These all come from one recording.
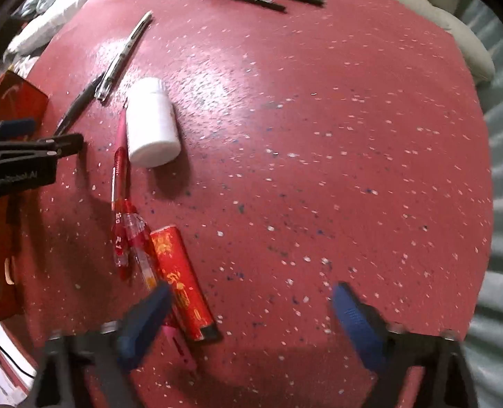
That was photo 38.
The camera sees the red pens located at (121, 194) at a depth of 12.9 cm.
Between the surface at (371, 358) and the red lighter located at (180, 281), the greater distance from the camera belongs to the red lighter located at (180, 281).
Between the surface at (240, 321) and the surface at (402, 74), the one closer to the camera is the surface at (240, 321).
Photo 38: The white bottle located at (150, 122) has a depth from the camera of 10.9 cm.
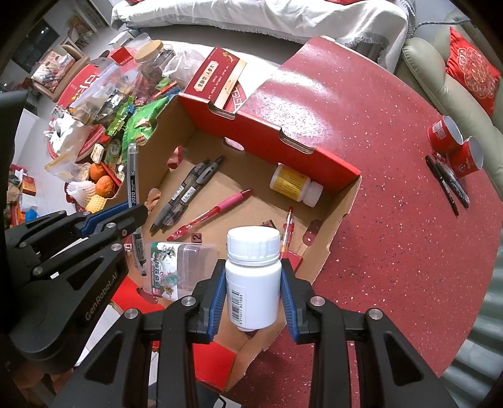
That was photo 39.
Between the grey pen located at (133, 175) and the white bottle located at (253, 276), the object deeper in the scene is the grey pen.
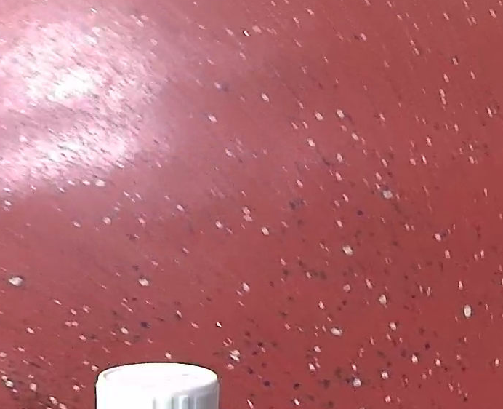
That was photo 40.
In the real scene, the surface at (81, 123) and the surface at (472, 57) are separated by 24.3 cm, point to point.
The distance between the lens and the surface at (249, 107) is 24.2 cm.
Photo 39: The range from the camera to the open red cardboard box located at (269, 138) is 20.4 cm.
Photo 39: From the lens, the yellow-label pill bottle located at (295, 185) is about 22.8 cm away.
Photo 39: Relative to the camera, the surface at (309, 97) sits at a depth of 28.3 cm.
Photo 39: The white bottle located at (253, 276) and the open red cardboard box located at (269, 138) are 16.1 cm apart.
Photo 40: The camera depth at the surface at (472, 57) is 25.7 cm.
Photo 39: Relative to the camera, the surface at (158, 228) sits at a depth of 26.8 cm.
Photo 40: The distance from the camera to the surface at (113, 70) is 25.1 cm.
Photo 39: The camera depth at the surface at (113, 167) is 47.2 cm.
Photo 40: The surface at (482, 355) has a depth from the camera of 20.5 cm.
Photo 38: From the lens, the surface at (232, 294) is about 12.9 cm away.
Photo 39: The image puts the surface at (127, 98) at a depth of 39.8 cm.
